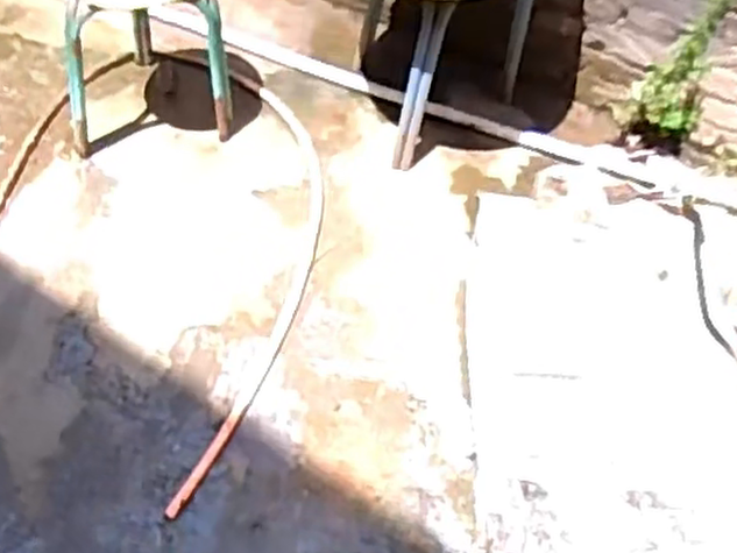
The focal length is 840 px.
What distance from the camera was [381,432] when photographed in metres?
1.514

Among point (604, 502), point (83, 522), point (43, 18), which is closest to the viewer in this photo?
point (83, 522)

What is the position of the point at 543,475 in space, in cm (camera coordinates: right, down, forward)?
(28.8, 34.3, 150.0)

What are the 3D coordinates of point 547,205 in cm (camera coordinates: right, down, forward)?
(35.1, -13.9, 185.2)

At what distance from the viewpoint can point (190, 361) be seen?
1.539 meters

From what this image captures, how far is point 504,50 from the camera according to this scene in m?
1.920

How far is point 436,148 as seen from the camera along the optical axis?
1.931 m

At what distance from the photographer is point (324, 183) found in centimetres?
184.3

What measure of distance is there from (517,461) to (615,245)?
0.518m

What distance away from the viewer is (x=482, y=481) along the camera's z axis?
1.480 meters

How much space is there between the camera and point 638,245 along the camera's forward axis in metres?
1.785

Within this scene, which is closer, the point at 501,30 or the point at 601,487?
the point at 601,487

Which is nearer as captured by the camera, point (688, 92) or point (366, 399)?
point (366, 399)

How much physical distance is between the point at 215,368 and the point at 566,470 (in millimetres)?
635

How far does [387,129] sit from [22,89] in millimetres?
859

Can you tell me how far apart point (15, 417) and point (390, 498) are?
0.686 m

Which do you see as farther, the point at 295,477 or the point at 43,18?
the point at 43,18

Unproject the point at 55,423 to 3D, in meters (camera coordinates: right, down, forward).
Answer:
(-0.564, 0.265, 1.427)

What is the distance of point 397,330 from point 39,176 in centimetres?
84.5

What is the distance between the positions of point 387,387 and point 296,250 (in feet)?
1.177

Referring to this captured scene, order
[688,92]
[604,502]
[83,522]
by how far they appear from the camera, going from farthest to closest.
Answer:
[688,92] → [604,502] → [83,522]

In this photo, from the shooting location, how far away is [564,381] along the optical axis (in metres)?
1.605

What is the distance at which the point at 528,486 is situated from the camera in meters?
1.485
